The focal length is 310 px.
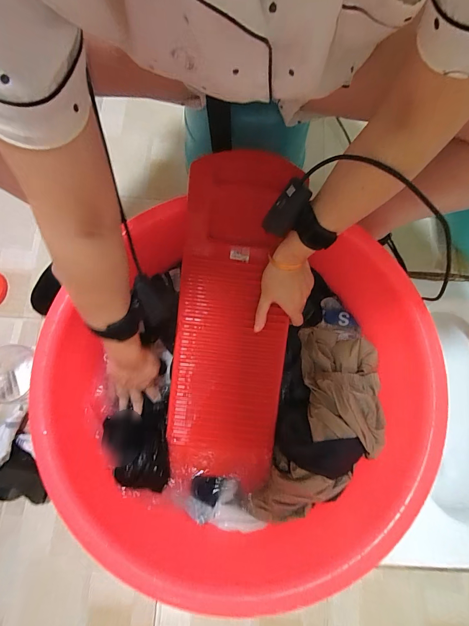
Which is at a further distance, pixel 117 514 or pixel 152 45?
pixel 117 514

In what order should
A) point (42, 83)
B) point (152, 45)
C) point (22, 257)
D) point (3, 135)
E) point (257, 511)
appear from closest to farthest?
point (42, 83) → point (3, 135) → point (152, 45) → point (257, 511) → point (22, 257)

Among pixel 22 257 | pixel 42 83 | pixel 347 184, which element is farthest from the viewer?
pixel 22 257

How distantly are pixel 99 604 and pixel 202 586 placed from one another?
0.917 feet

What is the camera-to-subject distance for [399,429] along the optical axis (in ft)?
1.529

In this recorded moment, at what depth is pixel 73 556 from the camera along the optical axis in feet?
1.836

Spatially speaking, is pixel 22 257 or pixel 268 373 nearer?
pixel 268 373

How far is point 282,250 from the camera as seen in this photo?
437 mm

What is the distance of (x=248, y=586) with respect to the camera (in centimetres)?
41.7

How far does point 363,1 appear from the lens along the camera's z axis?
0.736 ft

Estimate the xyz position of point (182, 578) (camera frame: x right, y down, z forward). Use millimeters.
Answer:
(-70, 355, 416)

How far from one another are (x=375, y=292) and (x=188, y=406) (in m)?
0.372

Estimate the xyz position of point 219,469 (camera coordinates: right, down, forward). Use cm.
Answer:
(-2.5, 26.7, 53.2)

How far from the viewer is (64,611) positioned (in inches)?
21.45

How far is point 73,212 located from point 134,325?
0.180 meters

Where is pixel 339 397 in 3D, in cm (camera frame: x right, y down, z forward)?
(17.6, 14.0, 52.0)

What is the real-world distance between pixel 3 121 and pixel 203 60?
0.512 ft

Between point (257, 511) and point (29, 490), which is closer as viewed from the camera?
point (257, 511)

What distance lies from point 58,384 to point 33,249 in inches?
15.07

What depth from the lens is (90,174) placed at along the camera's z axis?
0.295 metres

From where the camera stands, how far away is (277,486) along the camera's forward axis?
51.1cm

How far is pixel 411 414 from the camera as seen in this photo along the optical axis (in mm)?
454

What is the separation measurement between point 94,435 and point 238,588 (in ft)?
0.988
